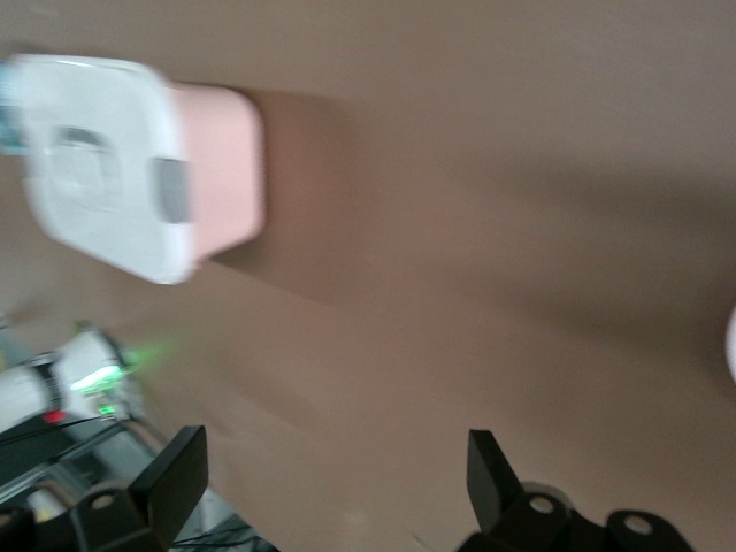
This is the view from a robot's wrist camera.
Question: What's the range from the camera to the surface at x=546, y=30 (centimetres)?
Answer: Its depth is about 36.2 centimetres.

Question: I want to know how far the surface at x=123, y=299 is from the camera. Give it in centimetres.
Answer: It's roughly 88.6 centimetres from the lens.

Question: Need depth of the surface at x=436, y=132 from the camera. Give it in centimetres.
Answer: About 43.8 centimetres from the camera.

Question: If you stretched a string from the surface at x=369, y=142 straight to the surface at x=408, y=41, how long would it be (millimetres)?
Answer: 104 millimetres

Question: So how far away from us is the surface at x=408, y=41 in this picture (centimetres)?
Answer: Depth: 42.6 centimetres.

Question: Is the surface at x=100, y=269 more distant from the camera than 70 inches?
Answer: no

